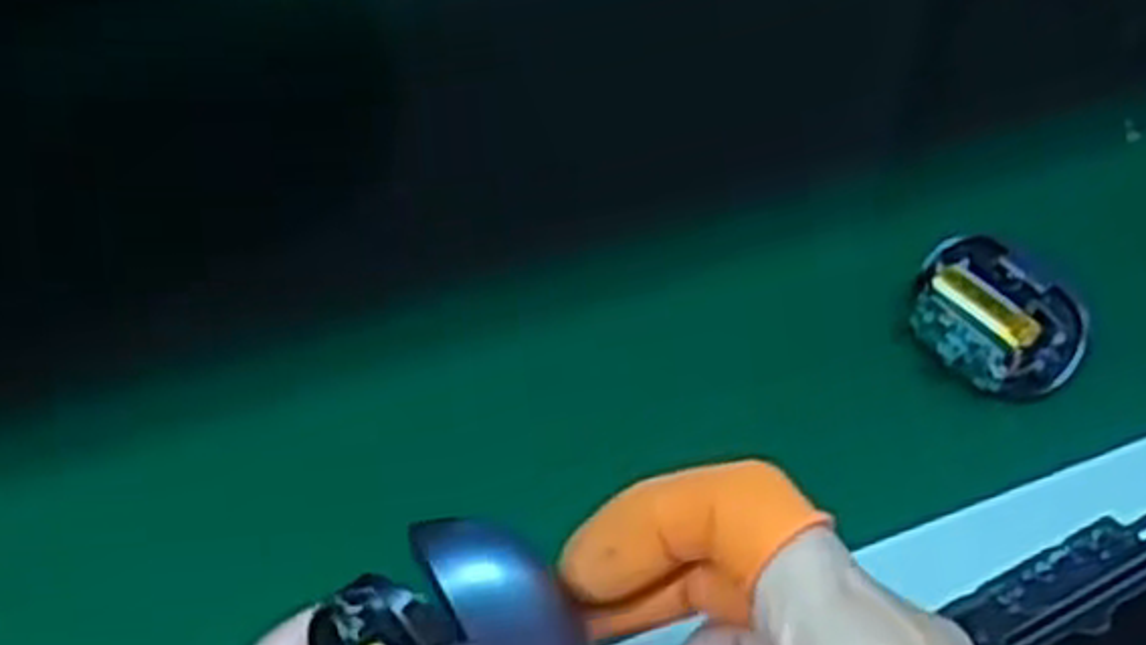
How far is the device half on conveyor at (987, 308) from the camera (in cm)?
48.5
